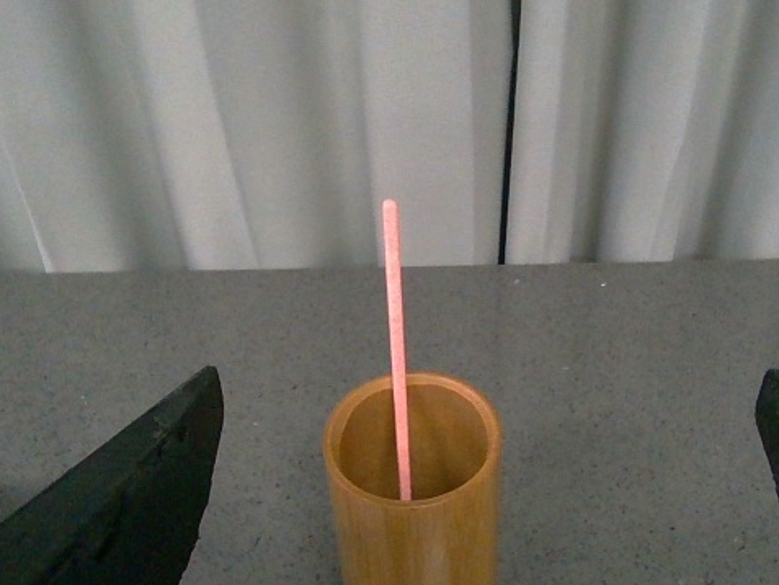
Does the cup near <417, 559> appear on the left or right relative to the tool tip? The cup near <417, 559> is positioned to the gripper's left.
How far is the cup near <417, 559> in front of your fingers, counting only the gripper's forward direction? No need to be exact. The cup near <417, 559> lies ahead of the gripper tips, along the gripper axis, by 9 cm.
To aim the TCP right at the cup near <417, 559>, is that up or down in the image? In my own camera frame, to point at the cup near <417, 559> I have to go down.
